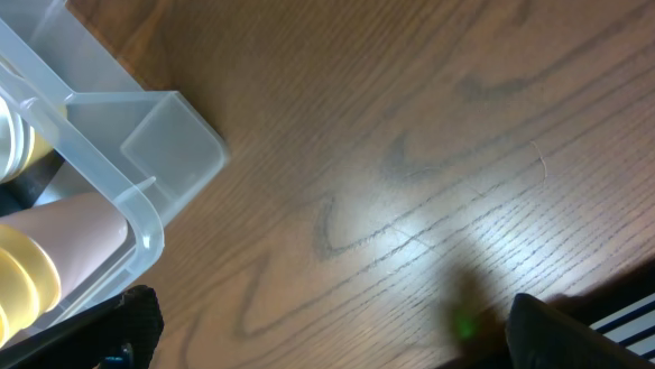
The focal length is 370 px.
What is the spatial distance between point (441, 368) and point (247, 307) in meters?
0.193

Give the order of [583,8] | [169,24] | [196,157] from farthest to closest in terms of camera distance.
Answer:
[196,157] > [169,24] > [583,8]

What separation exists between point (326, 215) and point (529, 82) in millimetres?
176

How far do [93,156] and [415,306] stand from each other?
270 millimetres

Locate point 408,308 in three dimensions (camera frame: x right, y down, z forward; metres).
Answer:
(0.072, 0.110, 0.321)

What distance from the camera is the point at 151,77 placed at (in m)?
0.284

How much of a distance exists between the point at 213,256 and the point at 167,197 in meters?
0.067

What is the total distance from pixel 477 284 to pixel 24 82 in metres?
0.318

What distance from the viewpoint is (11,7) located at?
280mm

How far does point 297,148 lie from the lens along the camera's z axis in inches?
11.21

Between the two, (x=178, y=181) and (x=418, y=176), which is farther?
(x=178, y=181)

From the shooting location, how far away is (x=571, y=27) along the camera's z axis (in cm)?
22.6

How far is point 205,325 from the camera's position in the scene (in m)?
0.370

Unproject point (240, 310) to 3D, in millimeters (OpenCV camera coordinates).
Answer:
(-85, 123, 354)

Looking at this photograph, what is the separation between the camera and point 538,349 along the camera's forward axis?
0.078m

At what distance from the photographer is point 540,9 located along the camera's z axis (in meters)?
0.226

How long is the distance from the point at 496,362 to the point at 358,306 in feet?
0.424

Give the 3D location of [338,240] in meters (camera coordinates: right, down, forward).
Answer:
(0.009, 0.047, 0.308)

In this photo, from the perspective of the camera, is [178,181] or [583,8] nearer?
[583,8]

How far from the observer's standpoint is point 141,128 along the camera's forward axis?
29.7 centimetres

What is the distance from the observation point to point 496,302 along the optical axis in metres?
0.304

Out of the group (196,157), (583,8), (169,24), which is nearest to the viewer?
(583,8)
